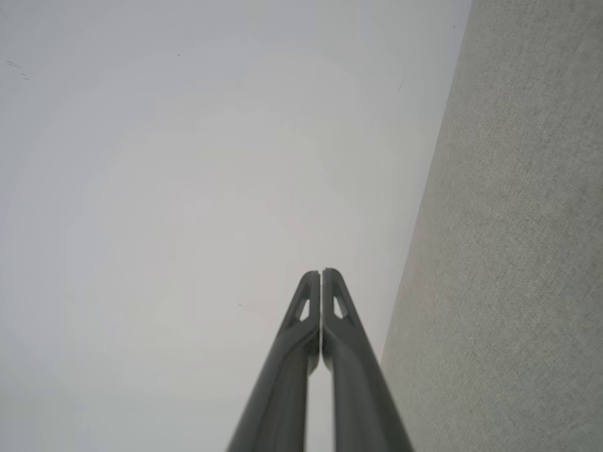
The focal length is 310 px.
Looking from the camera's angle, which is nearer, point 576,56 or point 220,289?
point 576,56

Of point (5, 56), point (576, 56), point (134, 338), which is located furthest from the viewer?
point (134, 338)

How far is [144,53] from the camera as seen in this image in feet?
1.461

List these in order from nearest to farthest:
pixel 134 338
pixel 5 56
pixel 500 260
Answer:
pixel 500 260, pixel 5 56, pixel 134 338

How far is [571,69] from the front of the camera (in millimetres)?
150

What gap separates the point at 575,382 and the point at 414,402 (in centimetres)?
26.4

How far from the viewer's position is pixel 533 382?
0.171 meters

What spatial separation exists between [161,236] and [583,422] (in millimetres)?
582

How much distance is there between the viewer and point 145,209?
21.33 inches

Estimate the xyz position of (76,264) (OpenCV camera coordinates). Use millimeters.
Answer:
(-421, 72, 589)

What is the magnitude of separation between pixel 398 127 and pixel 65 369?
34.01 inches

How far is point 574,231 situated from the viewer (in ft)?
0.482

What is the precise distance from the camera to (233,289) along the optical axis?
0.621 meters

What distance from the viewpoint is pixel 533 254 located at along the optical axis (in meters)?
0.174

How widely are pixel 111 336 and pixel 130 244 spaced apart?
234 mm

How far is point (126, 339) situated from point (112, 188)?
337mm

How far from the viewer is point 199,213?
54.9cm

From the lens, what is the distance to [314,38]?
44.6 cm

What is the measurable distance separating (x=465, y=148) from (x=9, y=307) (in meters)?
0.858

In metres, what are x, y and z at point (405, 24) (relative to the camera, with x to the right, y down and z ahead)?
(0.152, -0.295, 0.440)

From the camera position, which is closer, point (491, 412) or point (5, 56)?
point (491, 412)

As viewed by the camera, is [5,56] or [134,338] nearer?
[5,56]

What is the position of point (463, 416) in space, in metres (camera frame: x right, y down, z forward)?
(0.135, 0.159, 0.249)
